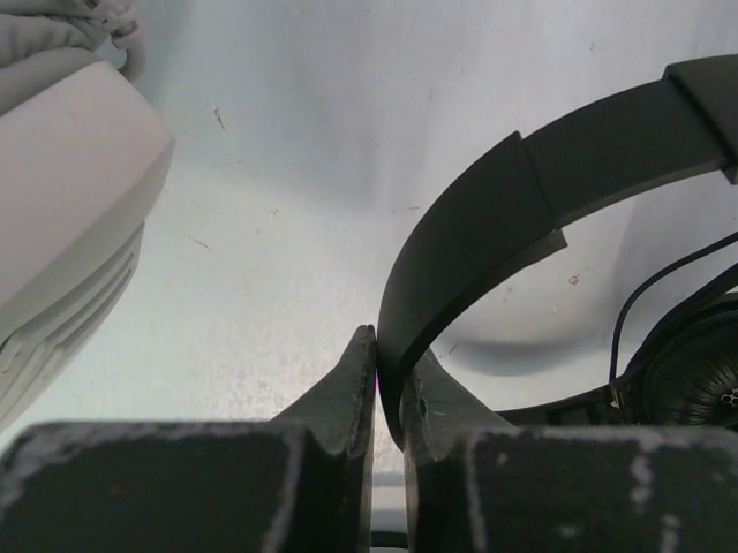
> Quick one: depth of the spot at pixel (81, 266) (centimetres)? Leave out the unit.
8.8
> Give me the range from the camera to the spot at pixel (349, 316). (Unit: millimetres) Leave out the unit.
186
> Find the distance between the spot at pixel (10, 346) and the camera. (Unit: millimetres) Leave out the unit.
85
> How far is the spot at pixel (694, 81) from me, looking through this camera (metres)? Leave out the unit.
0.080
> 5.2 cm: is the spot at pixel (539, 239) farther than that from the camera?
yes
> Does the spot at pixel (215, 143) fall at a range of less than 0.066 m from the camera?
no
